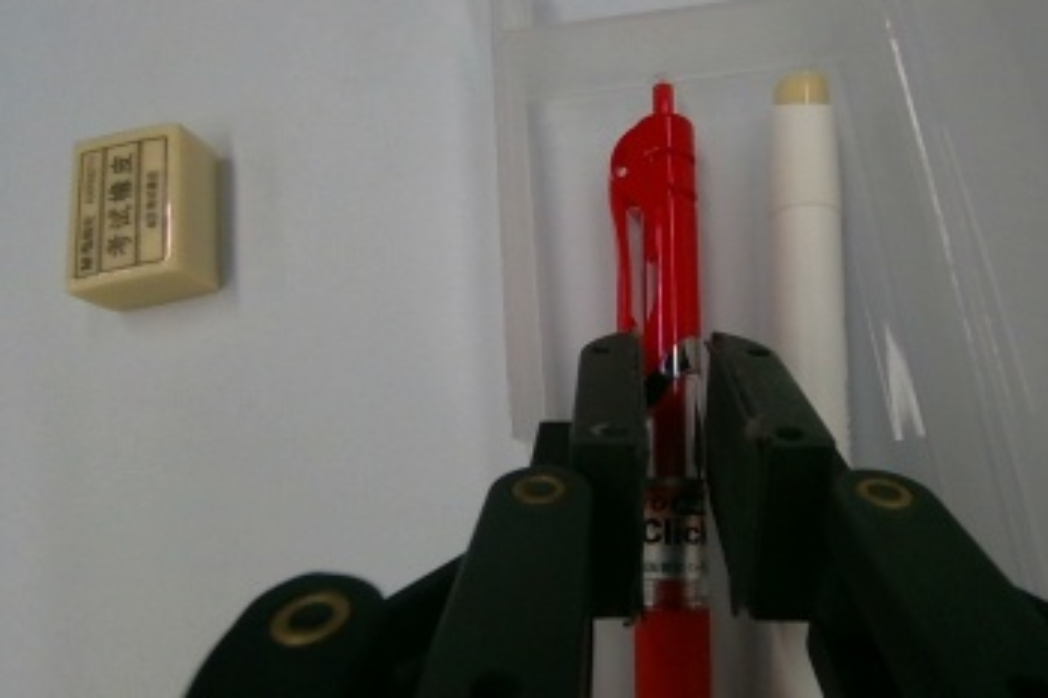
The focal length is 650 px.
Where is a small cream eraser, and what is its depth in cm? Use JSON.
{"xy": [142, 256], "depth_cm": 12.0}
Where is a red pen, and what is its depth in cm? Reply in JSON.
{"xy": [654, 154], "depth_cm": 9.8}
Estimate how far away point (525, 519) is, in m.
0.062
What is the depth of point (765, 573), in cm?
7.1
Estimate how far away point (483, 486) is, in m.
0.116
